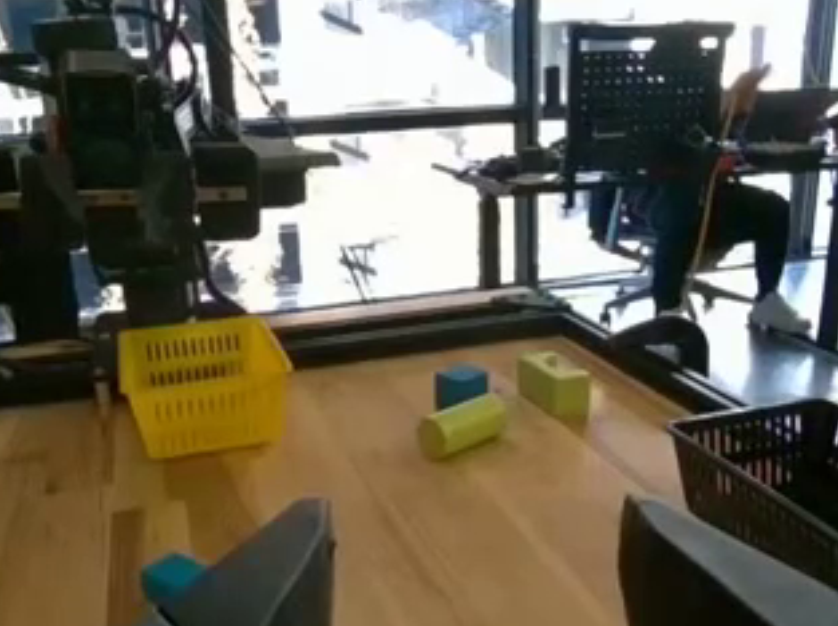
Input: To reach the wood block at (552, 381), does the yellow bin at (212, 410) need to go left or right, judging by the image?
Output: Right.
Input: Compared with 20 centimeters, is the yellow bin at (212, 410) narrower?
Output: Yes.
